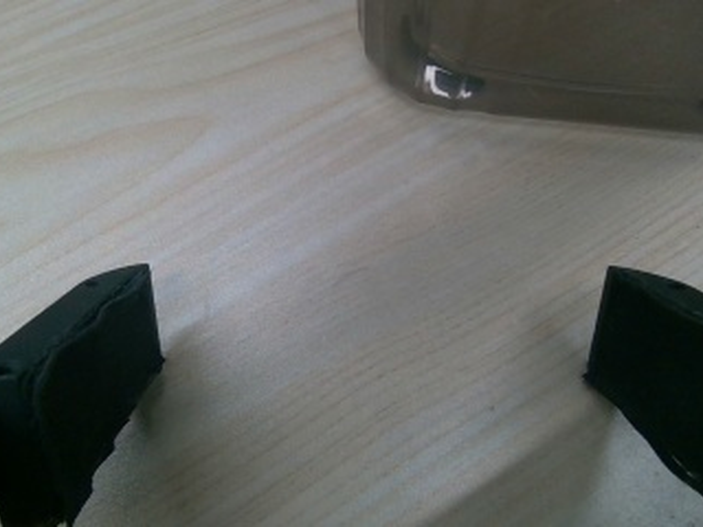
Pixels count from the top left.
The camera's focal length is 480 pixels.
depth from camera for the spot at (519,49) 5.6 inches.
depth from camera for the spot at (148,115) 5.1 inches.
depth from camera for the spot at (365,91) 5.4 inches.
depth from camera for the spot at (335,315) 4.2 inches.
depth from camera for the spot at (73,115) 5.1 inches.
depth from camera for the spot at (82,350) 2.6 inches.
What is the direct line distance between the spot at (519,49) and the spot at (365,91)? 1.9 inches.
